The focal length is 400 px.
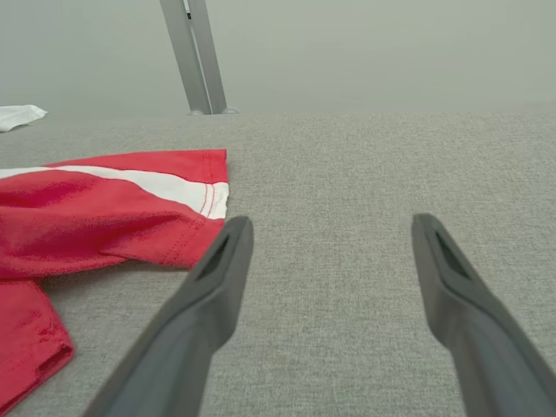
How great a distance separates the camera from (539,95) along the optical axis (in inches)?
28.23

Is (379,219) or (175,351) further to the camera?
(379,219)

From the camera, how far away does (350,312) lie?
8.15 inches

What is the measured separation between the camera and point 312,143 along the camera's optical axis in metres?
0.35

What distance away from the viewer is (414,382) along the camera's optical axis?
176 mm

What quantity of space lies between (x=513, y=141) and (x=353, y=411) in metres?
0.28

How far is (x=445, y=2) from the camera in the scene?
64.1 cm

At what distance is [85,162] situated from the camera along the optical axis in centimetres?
32.1

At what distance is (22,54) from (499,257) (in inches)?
34.76

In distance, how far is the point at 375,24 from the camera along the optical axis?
2.216 feet

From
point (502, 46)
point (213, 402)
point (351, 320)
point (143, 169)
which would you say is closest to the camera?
point (213, 402)

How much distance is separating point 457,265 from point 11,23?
0.91m

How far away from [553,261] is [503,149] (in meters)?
0.13

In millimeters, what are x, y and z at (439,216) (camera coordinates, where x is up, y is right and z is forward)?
(-6, 107, 255)

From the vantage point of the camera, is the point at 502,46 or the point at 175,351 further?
the point at 502,46

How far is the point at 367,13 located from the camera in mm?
666

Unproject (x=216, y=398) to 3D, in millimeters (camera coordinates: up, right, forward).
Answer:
(-85, -27, 183)

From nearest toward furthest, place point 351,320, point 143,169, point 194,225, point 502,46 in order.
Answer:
1. point 351,320
2. point 194,225
3. point 143,169
4. point 502,46

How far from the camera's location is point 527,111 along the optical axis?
0.39 meters

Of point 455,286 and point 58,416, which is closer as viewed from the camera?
point 455,286

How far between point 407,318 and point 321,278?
0.170ft

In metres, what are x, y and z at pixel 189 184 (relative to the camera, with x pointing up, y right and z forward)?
(0.017, -0.062, 0.290)

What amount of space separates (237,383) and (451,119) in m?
0.32
